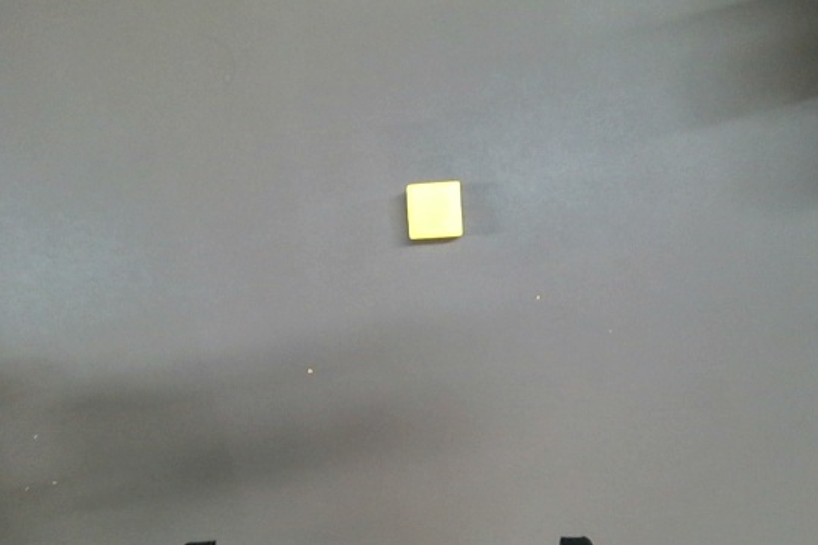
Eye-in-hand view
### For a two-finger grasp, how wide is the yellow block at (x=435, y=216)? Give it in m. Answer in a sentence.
The yellow block at (x=435, y=216) is approximately 0.049 meters in width.

